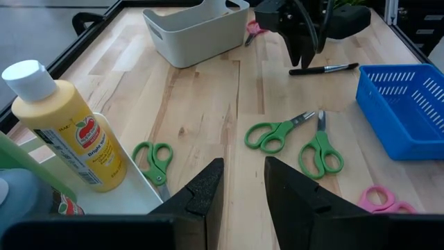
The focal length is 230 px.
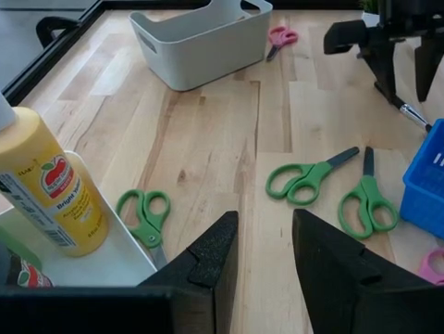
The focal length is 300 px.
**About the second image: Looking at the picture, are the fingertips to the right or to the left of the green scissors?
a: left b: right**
a

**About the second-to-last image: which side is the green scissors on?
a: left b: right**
b

